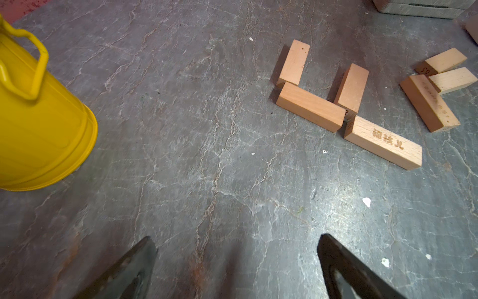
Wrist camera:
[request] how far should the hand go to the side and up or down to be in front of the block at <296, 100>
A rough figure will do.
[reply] right 0.07 metres, up 0.05 metres
